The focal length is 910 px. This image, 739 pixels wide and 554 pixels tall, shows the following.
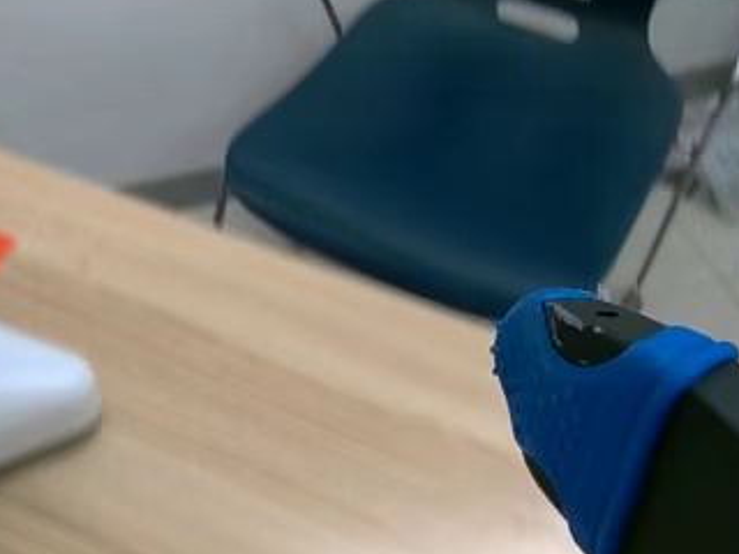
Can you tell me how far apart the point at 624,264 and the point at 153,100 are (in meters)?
0.808

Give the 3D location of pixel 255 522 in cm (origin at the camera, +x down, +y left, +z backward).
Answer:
(12.3, 5.8, -44.7)

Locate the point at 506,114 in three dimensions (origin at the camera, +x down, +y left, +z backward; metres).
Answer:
(-0.196, -0.162, -1.119)

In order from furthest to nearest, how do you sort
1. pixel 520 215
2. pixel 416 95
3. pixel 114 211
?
pixel 416 95 → pixel 520 215 → pixel 114 211

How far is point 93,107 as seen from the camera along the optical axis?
4.405 feet

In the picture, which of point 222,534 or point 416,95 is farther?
point 416,95

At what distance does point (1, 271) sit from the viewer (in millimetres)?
539

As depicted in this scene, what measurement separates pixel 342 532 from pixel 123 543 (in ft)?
0.358

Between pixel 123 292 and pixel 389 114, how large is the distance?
62.7 centimetres

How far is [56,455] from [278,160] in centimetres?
61.3

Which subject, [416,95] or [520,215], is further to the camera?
[416,95]

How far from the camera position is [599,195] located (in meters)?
1.038

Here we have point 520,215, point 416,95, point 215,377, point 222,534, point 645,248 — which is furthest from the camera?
point 645,248

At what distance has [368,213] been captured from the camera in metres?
0.978

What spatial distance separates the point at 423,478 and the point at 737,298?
1199 mm

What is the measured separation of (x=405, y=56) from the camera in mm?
1179

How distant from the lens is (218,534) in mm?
442

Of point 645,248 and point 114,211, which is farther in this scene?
point 645,248

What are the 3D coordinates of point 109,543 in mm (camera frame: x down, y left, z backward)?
(132, 129, -433)

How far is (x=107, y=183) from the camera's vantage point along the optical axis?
4.834ft

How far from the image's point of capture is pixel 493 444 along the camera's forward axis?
19.19 inches

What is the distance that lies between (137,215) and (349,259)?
16.76 inches

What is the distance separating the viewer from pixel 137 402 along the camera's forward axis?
487mm
